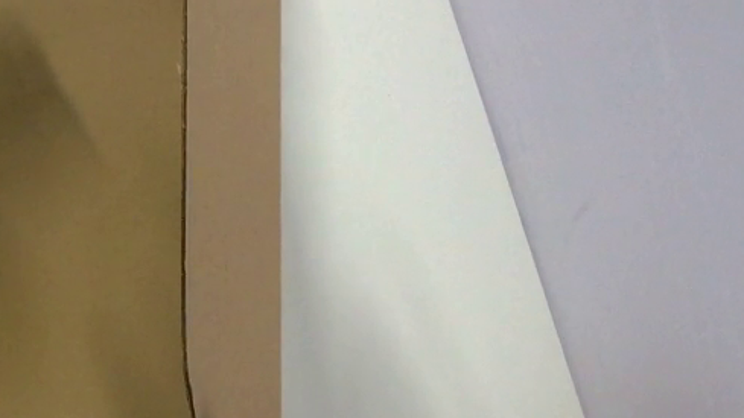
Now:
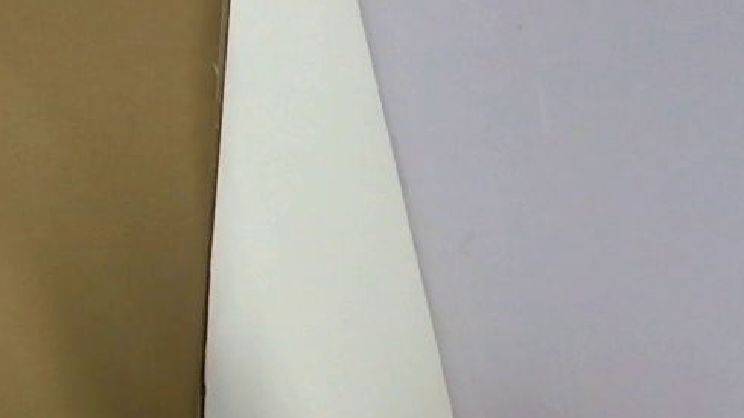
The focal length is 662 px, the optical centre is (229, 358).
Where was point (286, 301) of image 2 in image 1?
[371, 294]
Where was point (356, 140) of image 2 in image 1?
[445, 113]
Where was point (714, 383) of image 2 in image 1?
out of view
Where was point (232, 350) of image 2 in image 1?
[310, 348]
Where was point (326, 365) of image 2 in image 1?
[421, 359]
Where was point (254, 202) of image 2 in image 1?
[328, 192]
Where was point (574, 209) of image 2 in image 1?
[710, 164]
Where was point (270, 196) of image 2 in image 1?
[345, 184]
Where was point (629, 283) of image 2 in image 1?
out of view
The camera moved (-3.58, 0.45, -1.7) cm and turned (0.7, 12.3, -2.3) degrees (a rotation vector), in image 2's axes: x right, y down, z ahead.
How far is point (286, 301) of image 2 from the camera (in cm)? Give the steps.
Same point in image 1: (371, 294)
Lens distortion: small
With the camera's turn undone = (371, 294) rotated by (-0.7, -12.3, 2.3) degrees = (229, 306)
Disparity in x = 229 - 286 = -57 px
Pixels from centre = 229 - 229 = 0 px
Depth = (focal length · move right - pixels from centre · move ahead) / disparity = (662 · (-3.58) - 0 · (-1.7)) / (-57) = (-2369.96 - 0) / (-57) = -2369.96 / (-57) = 41.6 cm
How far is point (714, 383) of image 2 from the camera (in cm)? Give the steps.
Same point in image 1: out of view, so can't triangulate
Depth ≈ 38.8 cm
